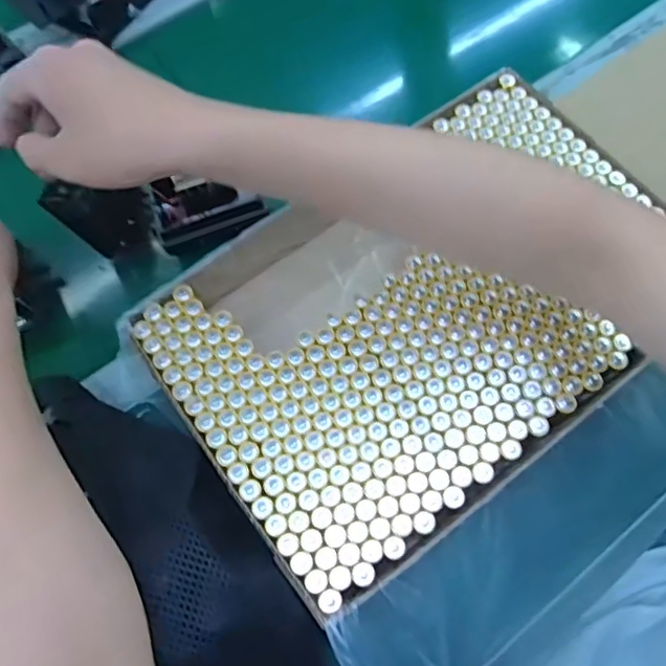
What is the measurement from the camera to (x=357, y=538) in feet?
1.227

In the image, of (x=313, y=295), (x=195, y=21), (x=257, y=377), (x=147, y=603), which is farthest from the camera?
(x=195, y=21)

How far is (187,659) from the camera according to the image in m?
0.321

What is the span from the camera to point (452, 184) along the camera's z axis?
351mm

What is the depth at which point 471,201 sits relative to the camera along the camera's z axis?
13.82 inches

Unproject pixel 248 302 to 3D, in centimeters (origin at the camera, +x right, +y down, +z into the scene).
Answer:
(-6.5, -2.5, 48.6)

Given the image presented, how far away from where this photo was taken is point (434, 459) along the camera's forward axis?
0.385 m

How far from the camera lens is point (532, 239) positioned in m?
0.339

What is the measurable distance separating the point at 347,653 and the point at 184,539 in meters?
0.115

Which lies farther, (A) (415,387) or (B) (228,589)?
(A) (415,387)

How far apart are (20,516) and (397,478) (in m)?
0.208

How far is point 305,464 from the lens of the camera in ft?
1.290

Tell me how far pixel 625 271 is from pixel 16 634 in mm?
338

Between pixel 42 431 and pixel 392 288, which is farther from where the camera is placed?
pixel 392 288

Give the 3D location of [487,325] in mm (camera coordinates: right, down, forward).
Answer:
(112, -6, 416)

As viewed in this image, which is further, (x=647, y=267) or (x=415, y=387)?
(x=415, y=387)

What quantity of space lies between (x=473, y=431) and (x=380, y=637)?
0.449 ft

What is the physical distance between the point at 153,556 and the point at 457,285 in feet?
0.861

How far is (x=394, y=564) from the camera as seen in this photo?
0.367m

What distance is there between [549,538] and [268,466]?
19.2cm

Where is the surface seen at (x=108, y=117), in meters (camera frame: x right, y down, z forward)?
(-0.123, -0.120, 0.344)

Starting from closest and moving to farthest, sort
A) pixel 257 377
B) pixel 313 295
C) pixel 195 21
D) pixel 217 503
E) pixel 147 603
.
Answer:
pixel 147 603
pixel 217 503
pixel 257 377
pixel 313 295
pixel 195 21

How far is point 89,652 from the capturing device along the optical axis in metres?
0.280
